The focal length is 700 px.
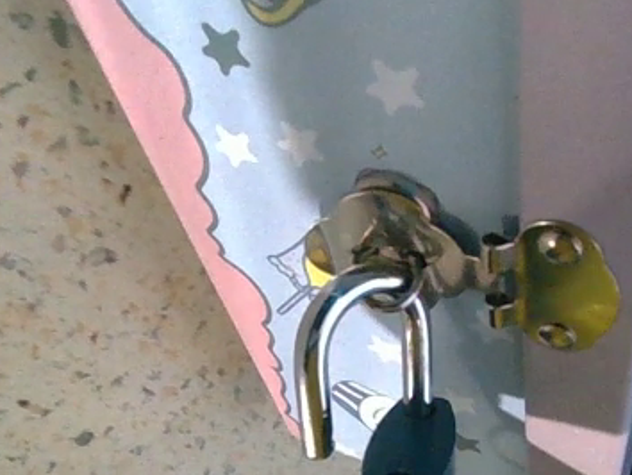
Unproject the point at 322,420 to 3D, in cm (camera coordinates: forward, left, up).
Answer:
(8.4, -0.1, -2.2)

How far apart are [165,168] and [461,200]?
47mm

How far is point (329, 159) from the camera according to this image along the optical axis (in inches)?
3.49

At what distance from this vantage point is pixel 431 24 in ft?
0.224

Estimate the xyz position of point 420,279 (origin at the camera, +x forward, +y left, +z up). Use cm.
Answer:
(8.6, -1.3, -0.5)

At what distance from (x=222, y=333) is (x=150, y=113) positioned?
2.89 inches

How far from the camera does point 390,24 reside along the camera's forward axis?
7.1 centimetres

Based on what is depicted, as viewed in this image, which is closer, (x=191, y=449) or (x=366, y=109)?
(x=366, y=109)

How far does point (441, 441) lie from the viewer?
0.291ft

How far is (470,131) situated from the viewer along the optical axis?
0.242ft

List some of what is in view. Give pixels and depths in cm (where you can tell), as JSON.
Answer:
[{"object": "pastel tin box", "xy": [352, 86], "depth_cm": 7.9}, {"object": "padlock", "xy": [411, 452], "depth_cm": 8.7}, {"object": "silver shackle", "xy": [352, 300]}]

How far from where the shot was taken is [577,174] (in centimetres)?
6.6

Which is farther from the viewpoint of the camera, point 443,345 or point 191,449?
point 191,449

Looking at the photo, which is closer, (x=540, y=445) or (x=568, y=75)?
(x=568, y=75)

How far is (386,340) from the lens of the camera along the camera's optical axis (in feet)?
0.346

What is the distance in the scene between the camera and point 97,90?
120mm

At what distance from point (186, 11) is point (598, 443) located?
8.1cm

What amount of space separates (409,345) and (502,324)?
0.013m
